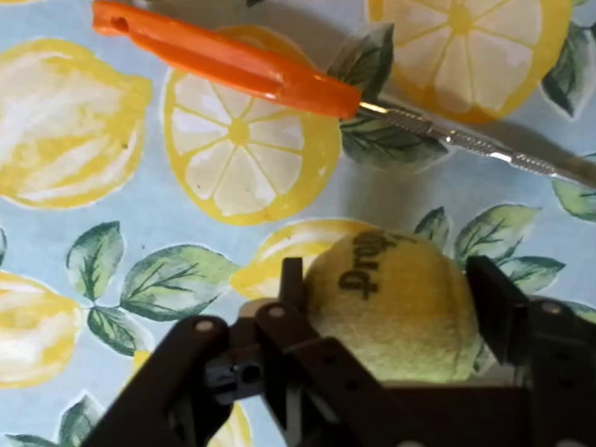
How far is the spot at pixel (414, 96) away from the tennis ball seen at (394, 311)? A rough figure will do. 9 cm
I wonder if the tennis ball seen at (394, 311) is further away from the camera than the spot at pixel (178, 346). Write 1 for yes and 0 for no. 1
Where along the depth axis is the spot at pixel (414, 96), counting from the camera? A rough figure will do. 18 cm
